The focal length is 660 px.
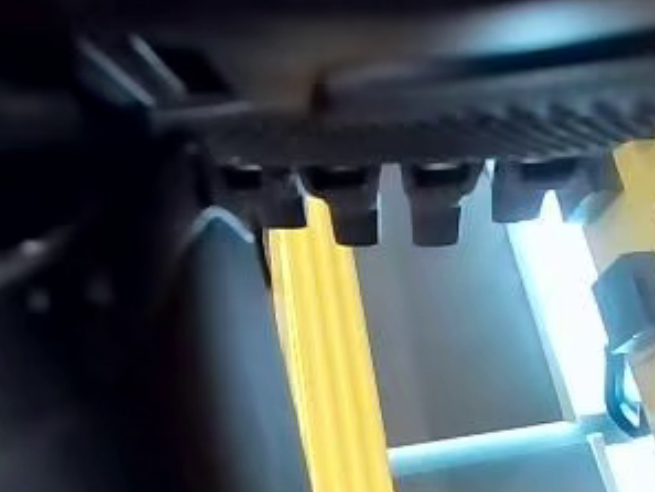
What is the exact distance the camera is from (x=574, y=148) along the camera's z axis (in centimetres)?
7.8

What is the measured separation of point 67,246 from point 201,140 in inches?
0.92

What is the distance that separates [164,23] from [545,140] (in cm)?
4.2

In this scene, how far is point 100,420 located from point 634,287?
0.97 metres

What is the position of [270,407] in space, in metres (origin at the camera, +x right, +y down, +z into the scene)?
(-0.006, 0.018, 0.071)

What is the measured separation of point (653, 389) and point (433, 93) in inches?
38.64

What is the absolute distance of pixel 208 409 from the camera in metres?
0.06

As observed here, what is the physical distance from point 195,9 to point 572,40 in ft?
0.10

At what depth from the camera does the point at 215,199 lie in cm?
7.0

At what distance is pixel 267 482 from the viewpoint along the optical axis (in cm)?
6.7

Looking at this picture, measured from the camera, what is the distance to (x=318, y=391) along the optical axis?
399 millimetres

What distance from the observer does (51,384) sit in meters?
0.05

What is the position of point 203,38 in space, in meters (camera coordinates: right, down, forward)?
(-0.010, -0.017, 0.058)

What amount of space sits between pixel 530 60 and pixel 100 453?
0.157ft

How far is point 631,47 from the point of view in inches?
2.19

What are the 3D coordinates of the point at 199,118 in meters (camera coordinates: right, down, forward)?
(-0.012, -0.012, 0.066)

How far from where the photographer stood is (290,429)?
7.7 cm

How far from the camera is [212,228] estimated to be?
0.07 m
